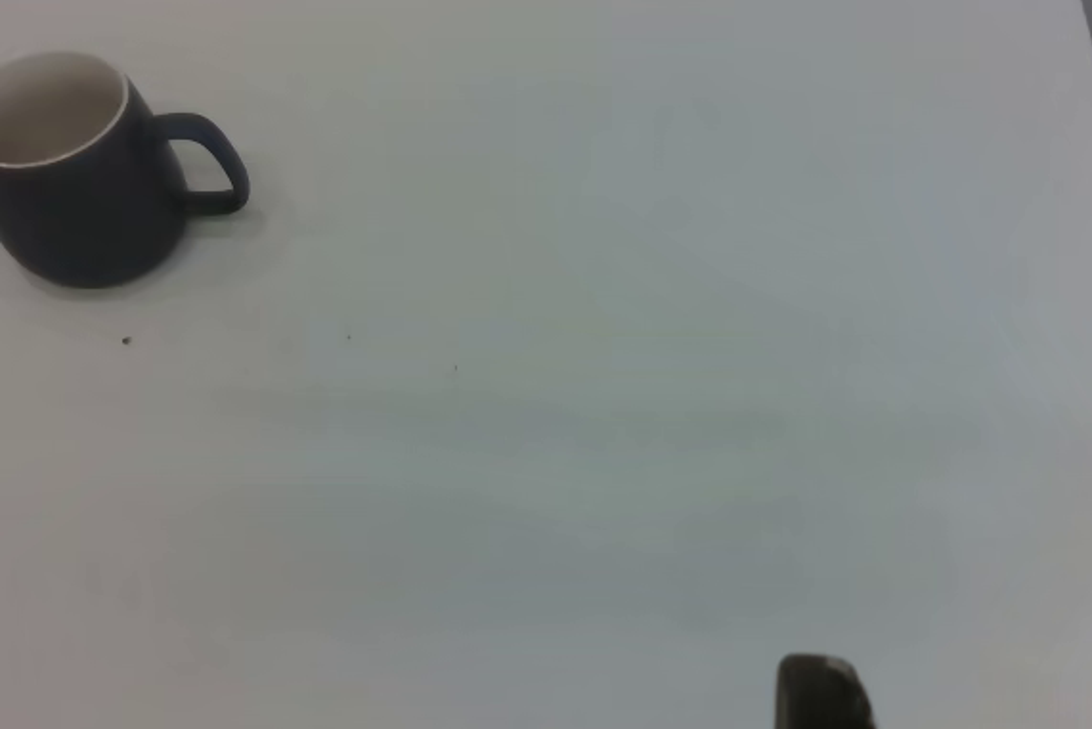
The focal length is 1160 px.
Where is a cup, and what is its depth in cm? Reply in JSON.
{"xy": [100, 203], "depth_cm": 54.5}
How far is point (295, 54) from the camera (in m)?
0.69
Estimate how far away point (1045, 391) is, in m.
0.56
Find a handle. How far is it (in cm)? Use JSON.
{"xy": [188, 127], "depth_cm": 56.6}
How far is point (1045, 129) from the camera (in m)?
0.65
